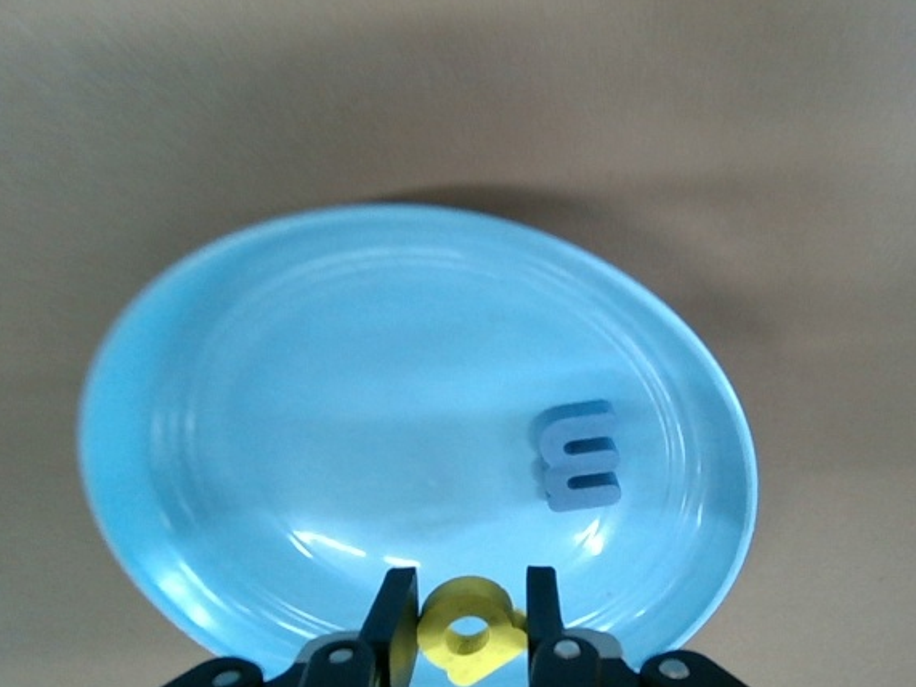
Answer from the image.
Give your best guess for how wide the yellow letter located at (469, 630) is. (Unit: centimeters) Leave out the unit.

2.4

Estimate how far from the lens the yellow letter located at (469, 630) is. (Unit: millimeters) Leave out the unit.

154

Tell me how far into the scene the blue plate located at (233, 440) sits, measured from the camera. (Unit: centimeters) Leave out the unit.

19.4

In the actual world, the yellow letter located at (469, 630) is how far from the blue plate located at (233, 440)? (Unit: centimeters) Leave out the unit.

9.6

